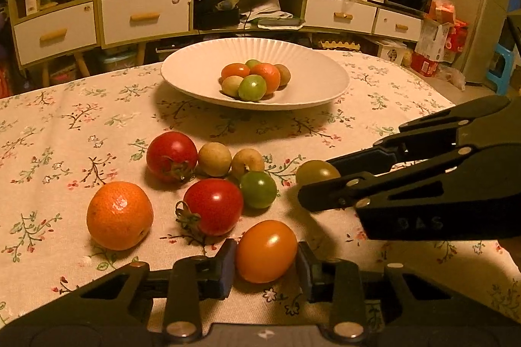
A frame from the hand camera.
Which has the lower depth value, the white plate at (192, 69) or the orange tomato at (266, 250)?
orange tomato
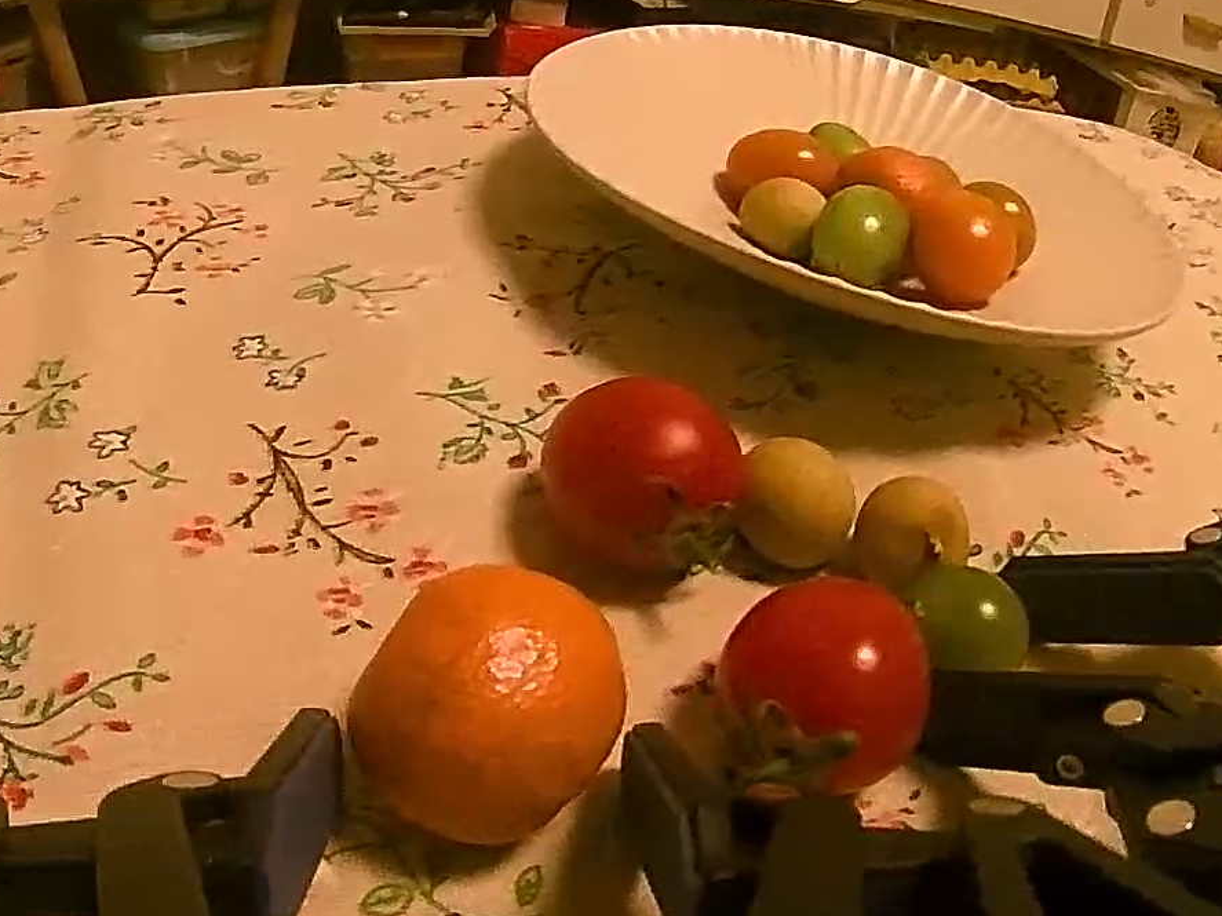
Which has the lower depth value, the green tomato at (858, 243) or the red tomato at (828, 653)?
red tomato
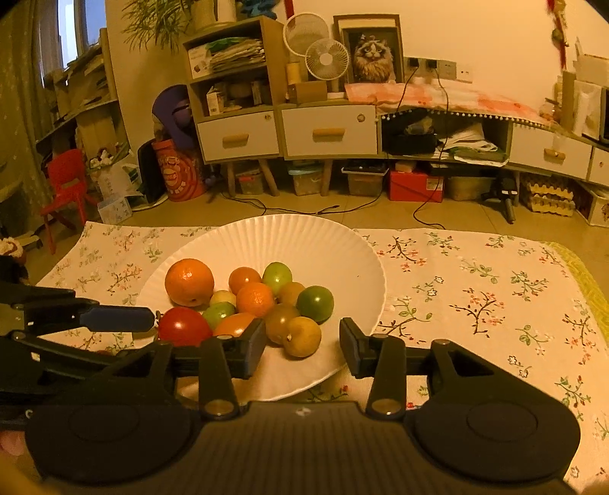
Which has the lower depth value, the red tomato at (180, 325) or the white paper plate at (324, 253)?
red tomato
